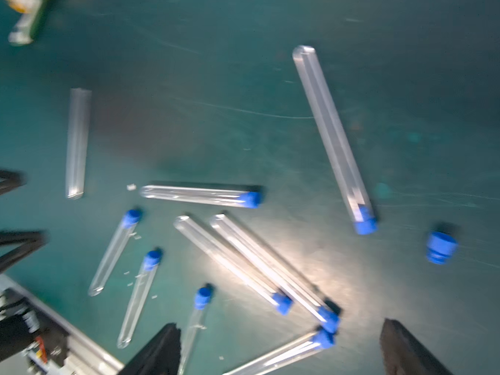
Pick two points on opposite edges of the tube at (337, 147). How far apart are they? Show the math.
Physical span ≈ 16.4 cm
Edges: (300, 45), (368, 233)
Apparent span = √((368 - 300)² + (233 - 45)²) = 200 px
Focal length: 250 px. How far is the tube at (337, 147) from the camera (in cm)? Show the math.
Depth = focal length × physical span / apparent span = 250 × 16.4 / 200 = 20.5 cm
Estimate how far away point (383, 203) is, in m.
0.212
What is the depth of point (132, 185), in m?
0.328
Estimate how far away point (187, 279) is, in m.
0.309
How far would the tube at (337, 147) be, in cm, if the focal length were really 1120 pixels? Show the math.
Depth = focal length × physical span / apparent span = 1120 × 16.4 / 200 = 91.8 cm
